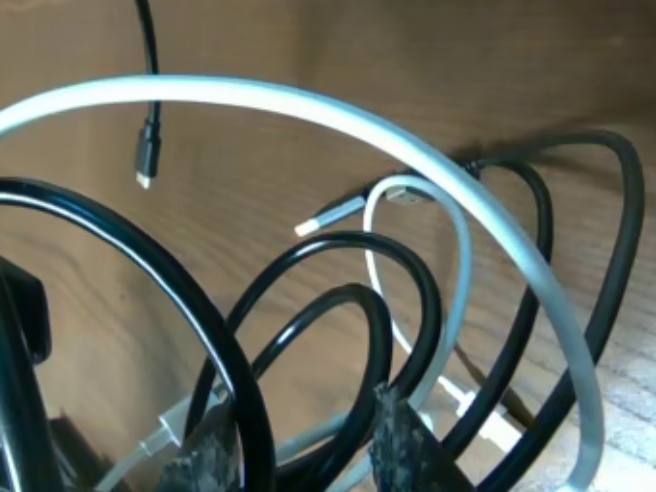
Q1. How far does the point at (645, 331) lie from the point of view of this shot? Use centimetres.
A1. Approximately 18.9 cm

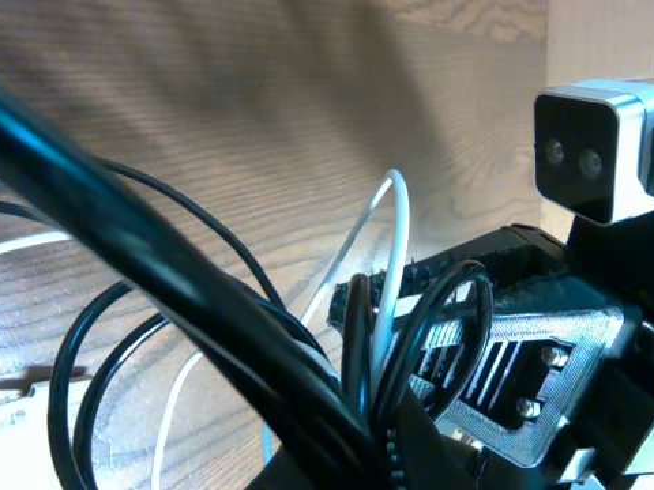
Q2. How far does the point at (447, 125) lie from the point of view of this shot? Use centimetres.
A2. Approximately 48.5 cm

